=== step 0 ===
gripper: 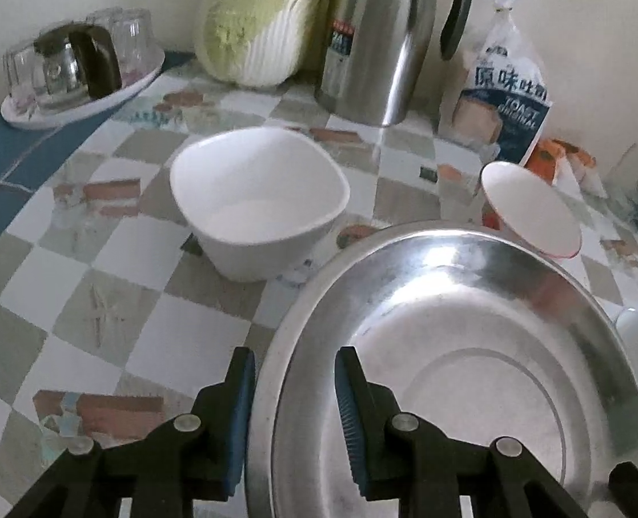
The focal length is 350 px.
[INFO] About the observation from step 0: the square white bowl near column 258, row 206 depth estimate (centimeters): 28.8
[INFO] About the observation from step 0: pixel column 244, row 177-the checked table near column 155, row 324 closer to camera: checked table near column 155, row 324
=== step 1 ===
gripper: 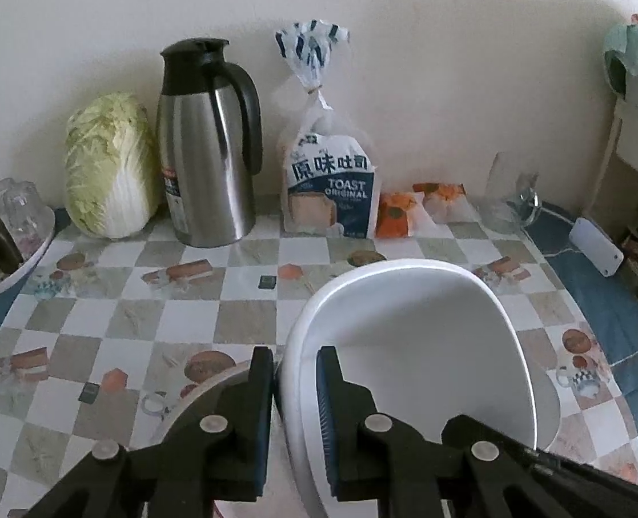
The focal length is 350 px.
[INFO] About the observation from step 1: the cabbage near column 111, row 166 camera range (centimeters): 38.3
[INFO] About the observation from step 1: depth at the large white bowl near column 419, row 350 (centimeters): 15.5
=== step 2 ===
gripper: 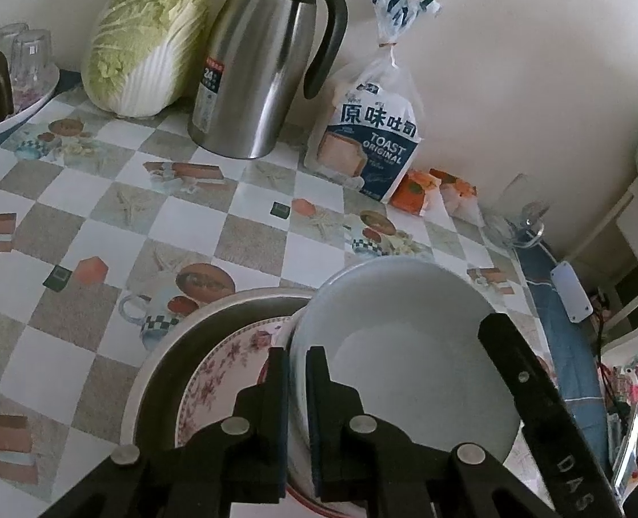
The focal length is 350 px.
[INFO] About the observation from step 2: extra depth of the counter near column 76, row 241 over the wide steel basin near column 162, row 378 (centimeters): 9.1
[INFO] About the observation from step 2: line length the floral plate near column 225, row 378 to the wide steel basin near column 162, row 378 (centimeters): 4.4
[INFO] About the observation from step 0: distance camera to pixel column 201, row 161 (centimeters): 23.7
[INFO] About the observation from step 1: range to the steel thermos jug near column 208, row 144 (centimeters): 39.9
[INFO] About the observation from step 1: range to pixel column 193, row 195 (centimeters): 42.8
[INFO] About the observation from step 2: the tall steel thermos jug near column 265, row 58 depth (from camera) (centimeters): 34.8
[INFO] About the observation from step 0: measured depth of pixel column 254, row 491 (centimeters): 8.2
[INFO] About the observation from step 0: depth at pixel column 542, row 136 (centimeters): 47.5
